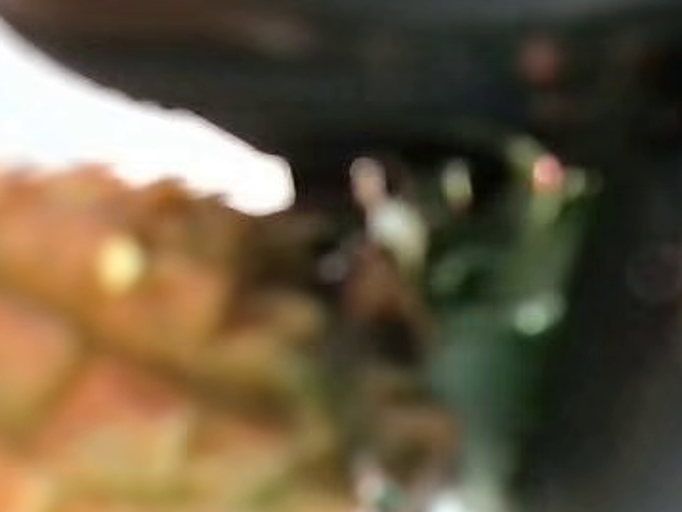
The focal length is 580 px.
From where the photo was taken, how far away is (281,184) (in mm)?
82

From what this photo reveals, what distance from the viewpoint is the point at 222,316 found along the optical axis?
72 mm

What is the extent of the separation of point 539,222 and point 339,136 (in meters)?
0.026

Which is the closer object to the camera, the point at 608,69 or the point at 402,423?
the point at 608,69

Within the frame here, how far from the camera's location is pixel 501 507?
7.0cm

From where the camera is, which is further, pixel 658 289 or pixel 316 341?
pixel 316 341

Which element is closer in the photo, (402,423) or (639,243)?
(639,243)

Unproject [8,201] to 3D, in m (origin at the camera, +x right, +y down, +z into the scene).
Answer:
(-0.034, -0.005, 0.070)

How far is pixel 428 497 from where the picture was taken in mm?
74

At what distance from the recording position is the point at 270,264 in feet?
0.250

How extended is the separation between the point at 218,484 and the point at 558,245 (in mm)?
50

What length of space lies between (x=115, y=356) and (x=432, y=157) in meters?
0.042

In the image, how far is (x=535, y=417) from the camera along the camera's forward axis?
6.5 cm

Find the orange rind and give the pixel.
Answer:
[14,432]

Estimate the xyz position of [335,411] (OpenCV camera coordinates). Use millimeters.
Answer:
(-1, 20, 75)

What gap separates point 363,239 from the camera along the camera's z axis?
0.080 metres

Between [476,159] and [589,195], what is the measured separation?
0.016 m

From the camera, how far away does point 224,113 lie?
0.218ft
